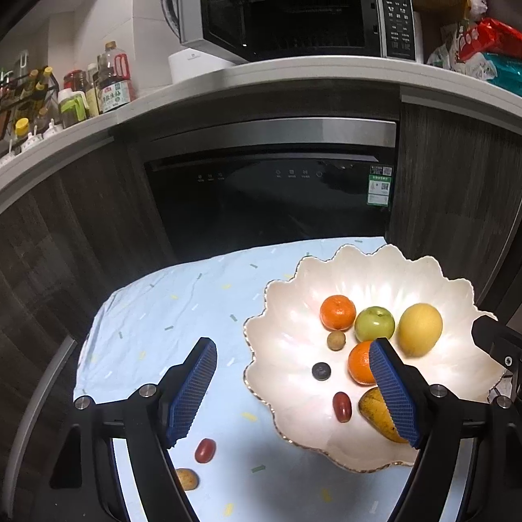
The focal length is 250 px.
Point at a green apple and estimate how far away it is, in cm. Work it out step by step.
Location: (374, 323)
Endpoints: (353, 326), (395, 321)
Size in pixels = sqrt((395 - 353)^2 + (326 - 321)^2) = 42 px
True size ≈ 4.8 cm
Depth = focal length * true size / size in pixels = 250 * 4.8 / 42 = 28.6 cm
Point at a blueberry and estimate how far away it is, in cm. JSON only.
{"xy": [321, 371], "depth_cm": 25.7}
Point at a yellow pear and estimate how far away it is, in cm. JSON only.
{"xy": [420, 329], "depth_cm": 24.2}
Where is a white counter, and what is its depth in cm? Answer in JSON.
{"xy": [254, 77], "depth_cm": 32.2}
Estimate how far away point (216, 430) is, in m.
0.224
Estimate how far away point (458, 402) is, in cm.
6.2
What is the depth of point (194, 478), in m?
0.170
